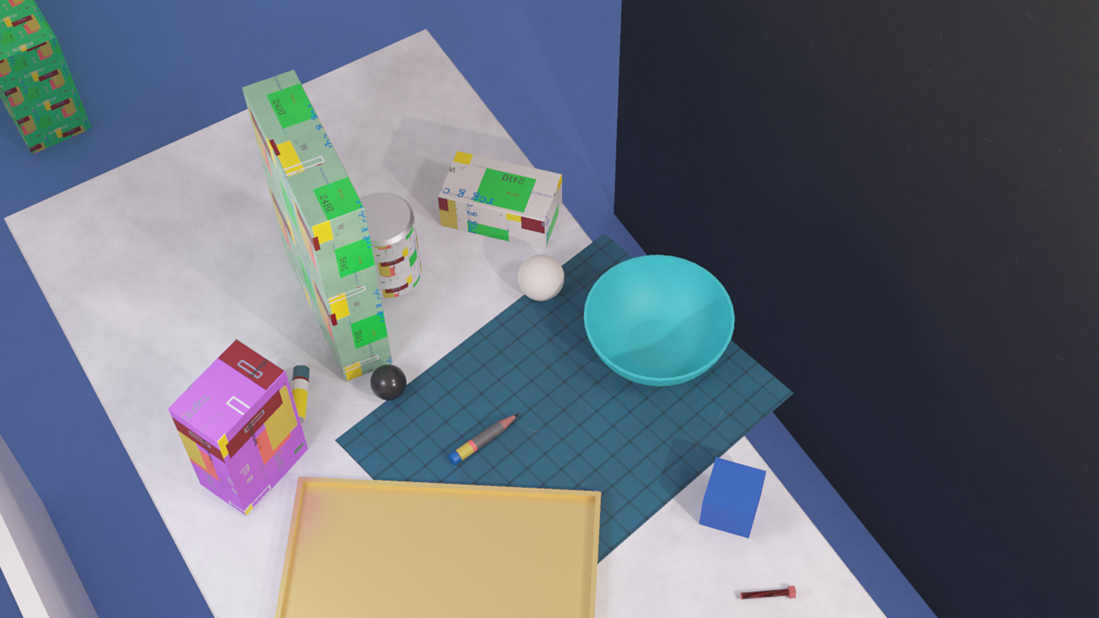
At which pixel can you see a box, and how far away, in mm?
(240, 427), 1540 mm

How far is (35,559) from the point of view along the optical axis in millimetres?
1669

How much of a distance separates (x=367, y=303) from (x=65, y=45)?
58.89 inches

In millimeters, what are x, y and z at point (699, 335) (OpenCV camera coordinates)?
(168, 29, 1758)

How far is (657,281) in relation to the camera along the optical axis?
1.775m

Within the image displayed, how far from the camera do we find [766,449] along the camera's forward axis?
2400mm

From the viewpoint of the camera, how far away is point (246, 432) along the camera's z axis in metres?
1.555

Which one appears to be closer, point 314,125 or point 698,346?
point 314,125

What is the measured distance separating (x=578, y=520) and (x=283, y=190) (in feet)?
1.496

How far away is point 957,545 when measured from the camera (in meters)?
2.087

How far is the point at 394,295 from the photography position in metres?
1.794

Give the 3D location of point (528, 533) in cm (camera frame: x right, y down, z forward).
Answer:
(-2.2, 23.3, 163.4)

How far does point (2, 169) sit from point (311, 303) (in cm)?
118.2

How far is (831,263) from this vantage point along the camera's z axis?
2.035 m

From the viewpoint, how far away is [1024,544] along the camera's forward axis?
1.925 metres

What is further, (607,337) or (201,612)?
(201,612)

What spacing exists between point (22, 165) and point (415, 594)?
1.469m

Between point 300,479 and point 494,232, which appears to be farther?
point 494,232

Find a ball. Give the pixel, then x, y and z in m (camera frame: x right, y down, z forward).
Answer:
[541, 277], at (-0.009, -0.035, 1.758)
